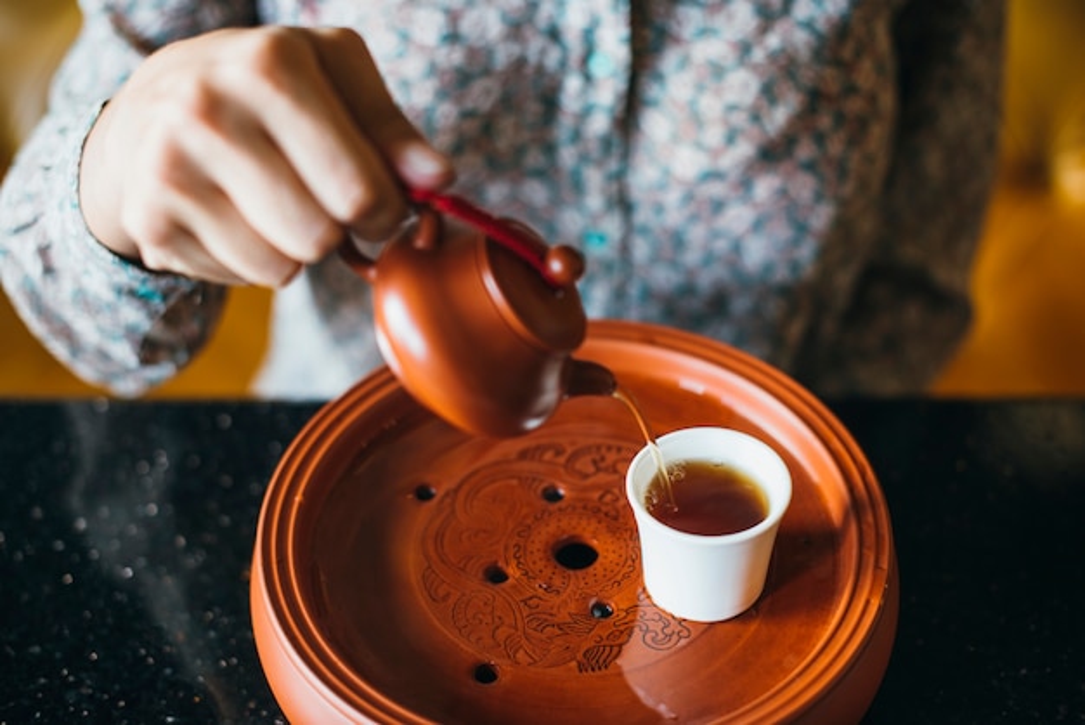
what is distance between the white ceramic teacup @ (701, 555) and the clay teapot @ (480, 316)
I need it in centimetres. 11 cm
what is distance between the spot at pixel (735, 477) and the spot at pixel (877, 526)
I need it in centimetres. 5 cm
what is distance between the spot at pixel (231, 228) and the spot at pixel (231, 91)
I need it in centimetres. 4 cm
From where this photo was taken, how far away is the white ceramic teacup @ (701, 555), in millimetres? 545 mm
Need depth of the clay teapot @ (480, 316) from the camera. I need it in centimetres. 51 cm
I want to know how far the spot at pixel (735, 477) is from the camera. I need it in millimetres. 599 mm
